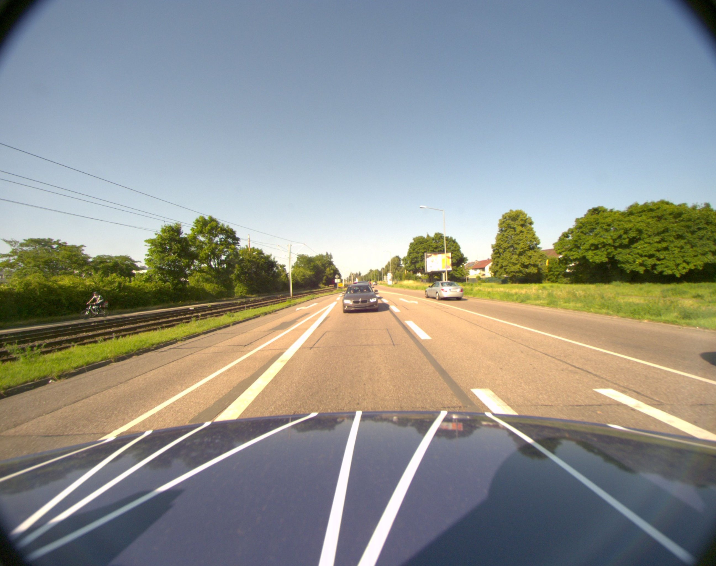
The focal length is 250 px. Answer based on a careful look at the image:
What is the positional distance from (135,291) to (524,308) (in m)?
31.0

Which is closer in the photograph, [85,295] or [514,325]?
[514,325]

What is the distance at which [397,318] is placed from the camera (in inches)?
435

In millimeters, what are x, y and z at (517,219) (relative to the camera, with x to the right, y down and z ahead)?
(31267, -13153, 49710)

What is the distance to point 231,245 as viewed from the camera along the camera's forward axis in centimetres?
3527

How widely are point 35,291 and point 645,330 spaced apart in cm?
3109

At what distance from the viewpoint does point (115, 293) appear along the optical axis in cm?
2184

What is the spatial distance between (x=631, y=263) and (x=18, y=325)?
54676 mm

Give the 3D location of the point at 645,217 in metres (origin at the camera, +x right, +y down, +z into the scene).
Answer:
(33.42, -7.96, 29.33)

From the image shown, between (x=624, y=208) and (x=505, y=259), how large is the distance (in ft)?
58.6

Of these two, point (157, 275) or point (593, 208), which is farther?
point (593, 208)

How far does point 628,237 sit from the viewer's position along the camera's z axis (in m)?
32.5

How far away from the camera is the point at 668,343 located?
237 inches

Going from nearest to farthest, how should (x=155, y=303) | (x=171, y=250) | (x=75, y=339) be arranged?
(x=75, y=339) → (x=155, y=303) → (x=171, y=250)

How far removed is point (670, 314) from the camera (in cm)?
883

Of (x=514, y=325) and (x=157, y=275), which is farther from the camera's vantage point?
(x=157, y=275)

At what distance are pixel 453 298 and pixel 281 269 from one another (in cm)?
5020

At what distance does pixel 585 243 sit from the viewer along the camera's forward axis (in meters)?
35.7

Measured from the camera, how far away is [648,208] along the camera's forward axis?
29404 millimetres

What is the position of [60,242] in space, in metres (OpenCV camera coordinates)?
(-74.16, -10.64, 62.37)

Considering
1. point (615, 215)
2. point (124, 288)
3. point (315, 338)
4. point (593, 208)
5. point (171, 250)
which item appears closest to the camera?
point (315, 338)

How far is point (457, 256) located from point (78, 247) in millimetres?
100611

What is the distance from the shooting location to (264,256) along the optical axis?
5112 cm
